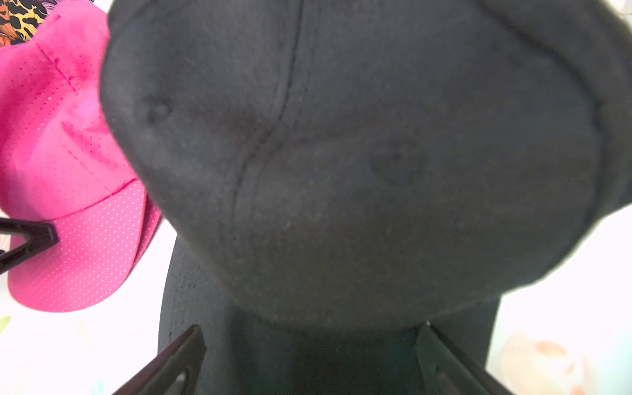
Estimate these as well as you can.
Q1. How much lateral travel brings the tool tip in line with the pink cap seen at column 69, row 180? Measure in cm. Reply in plain English.
A1. About 19.5 cm left.

Q2. Report the depth value at the pink cap seen at column 69, row 180. Measure in cm. Reply in plain English.
A2. 17.7 cm or so.

Q3. As the gripper's camera sees it, which way, up or down, to aim at the pink cap seen at column 69, row 180? Reply in plain English.
A3. Nudge it up.

